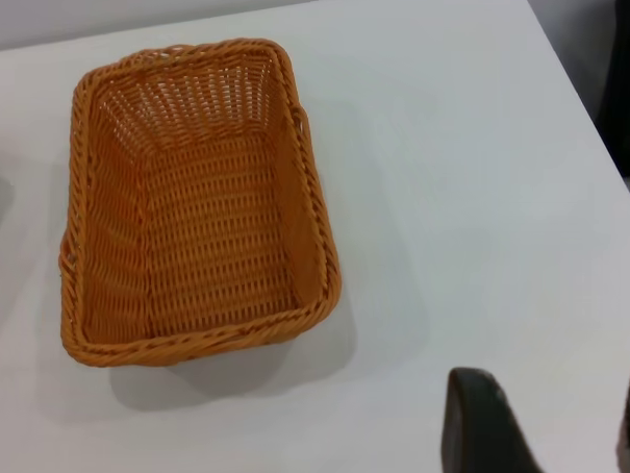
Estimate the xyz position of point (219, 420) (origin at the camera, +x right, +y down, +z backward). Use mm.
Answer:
(-72, 138, -474)

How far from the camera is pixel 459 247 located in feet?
1.77

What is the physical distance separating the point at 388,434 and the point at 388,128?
29.8 cm

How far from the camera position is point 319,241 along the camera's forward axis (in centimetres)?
45.5

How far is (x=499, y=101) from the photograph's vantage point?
0.63m

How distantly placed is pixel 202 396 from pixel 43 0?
53.1 centimetres

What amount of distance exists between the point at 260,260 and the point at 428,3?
37.7 centimetres

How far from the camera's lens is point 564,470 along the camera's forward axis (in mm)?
437

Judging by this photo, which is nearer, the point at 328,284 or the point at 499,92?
the point at 328,284

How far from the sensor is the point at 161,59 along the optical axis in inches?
22.79

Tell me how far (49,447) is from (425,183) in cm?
37.9

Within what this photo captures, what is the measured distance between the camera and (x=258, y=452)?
0.46 meters

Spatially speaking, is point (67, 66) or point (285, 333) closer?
point (285, 333)

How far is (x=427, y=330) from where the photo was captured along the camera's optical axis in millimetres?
501

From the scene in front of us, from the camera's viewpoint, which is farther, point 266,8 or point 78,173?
point 266,8

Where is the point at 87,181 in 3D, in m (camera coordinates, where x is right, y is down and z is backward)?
(-0.183, -0.044, -0.510)

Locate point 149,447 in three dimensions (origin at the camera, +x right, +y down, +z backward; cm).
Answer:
(-12.2, 15.6, -46.7)

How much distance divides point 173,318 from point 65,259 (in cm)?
10.0

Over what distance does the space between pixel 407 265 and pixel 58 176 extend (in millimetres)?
350

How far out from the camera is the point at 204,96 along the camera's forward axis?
23.84 inches

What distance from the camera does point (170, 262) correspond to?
1.796ft
